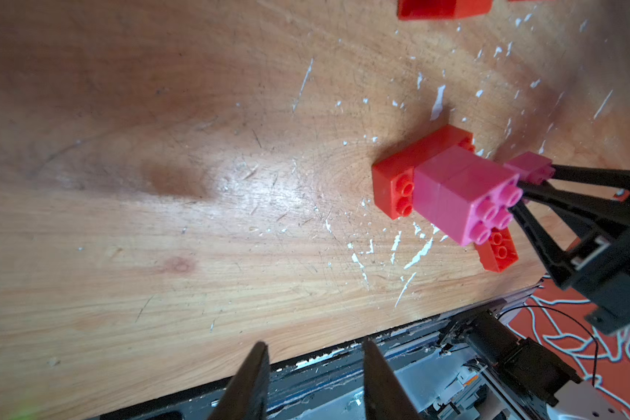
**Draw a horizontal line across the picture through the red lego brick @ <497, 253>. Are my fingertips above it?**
no

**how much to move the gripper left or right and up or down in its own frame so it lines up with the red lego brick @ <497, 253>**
right 20.2 cm, down 7.0 cm

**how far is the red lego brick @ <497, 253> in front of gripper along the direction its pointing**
16.0 cm

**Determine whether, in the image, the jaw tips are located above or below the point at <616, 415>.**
above

